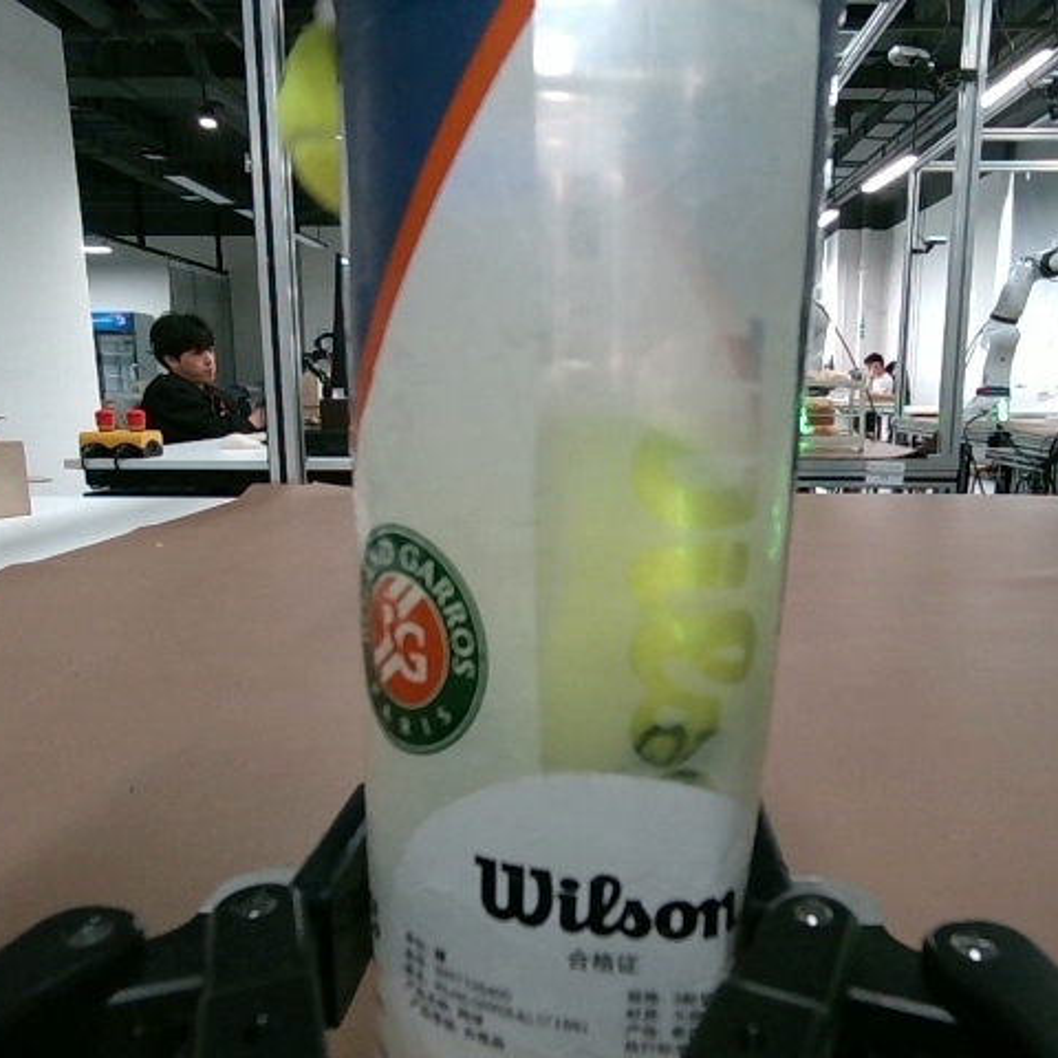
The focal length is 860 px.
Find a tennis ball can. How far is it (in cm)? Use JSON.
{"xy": [583, 177], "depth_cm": 8.7}
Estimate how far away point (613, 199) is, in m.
0.09
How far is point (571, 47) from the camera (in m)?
0.08
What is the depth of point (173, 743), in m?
0.36
